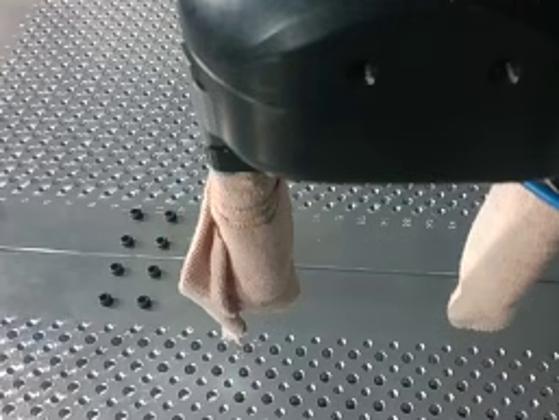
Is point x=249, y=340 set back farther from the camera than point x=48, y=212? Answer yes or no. no
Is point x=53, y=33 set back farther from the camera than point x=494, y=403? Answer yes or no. yes
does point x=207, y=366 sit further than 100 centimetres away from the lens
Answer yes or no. no
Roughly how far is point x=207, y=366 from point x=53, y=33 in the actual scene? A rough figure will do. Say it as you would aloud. forty-eight centimetres
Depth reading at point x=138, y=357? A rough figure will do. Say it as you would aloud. fifty centimetres
